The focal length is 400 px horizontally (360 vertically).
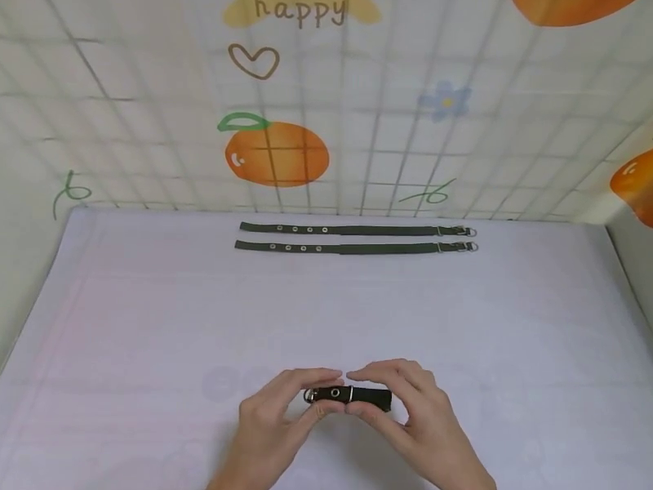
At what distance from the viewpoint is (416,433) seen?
0.39 m

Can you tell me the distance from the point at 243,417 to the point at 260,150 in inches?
15.86

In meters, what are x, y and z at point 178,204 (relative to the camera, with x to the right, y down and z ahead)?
(-0.274, -0.084, 0.771)

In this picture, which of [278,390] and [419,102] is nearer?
[278,390]

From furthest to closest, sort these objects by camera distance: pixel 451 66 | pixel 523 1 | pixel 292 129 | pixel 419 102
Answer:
pixel 292 129 → pixel 419 102 → pixel 451 66 → pixel 523 1

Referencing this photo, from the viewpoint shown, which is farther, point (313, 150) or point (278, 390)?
point (313, 150)

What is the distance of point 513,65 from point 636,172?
1.229 feet

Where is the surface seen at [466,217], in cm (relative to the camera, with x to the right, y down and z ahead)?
(27.1, -5.9, 76.5)

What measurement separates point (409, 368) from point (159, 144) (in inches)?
19.52

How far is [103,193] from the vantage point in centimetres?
75.6

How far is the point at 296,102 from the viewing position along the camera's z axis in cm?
52.9

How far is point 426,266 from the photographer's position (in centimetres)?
70.1

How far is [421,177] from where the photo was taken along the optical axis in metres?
0.66

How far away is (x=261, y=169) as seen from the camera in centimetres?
65.8

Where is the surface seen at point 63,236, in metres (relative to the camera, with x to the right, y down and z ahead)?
(-0.474, -0.018, 0.768)

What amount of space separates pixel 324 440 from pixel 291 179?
442 mm

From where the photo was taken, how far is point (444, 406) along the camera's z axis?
40.1cm

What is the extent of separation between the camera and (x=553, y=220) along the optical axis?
0.77 meters

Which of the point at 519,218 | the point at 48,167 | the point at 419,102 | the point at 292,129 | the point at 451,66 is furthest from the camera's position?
the point at 519,218

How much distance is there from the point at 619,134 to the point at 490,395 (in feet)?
1.49

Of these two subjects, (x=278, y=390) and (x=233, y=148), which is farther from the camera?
(x=233, y=148)

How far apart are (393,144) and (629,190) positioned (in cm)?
44.0

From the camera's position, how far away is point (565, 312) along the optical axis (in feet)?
2.15
